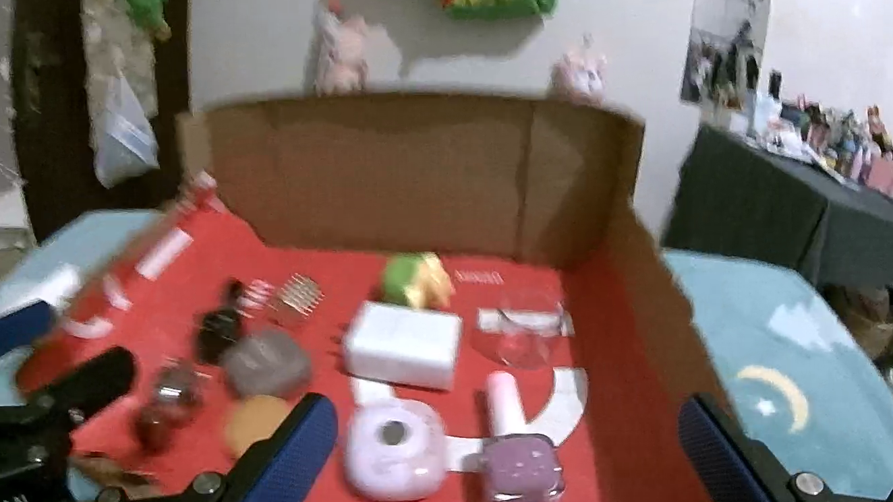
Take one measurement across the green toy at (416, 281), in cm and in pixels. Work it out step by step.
Physical size ≈ 4.7 cm
Endpoints: (380, 281), (450, 281)
Apparent size = 450 - 380 = 70 px
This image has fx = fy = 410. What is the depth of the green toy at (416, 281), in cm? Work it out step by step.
Depth = focal length · physical size / apparent size = 410 · 4.7 / 70 = 27.5 cm
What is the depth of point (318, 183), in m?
0.309
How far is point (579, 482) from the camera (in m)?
0.180
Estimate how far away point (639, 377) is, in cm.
21.8
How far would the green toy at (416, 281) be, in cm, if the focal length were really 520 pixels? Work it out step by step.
Depth = focal length · physical size / apparent size = 520 · 4.7 / 70 = 34.9 cm
